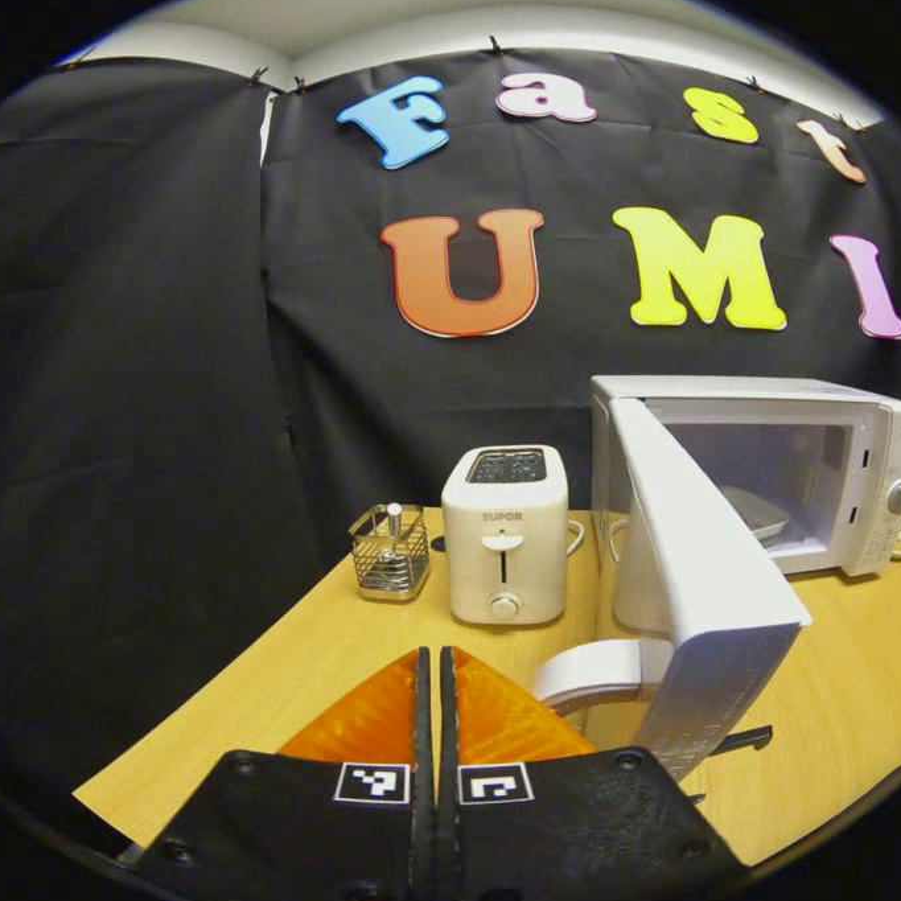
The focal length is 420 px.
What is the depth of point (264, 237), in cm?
70.4
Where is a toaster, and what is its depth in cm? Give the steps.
Pixel: (506, 533)
Opposite edges: (444, 539), (569, 534)
Size in the image = √((569 − 444)² + (539 − 534)²) = 125 px
Actual size ≈ 11.7 cm
Distance = focal length × actual size / size in the image = 420 × 11.7 / 125 = 39.3 cm
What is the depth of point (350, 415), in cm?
78.5
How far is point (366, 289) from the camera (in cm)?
72.0
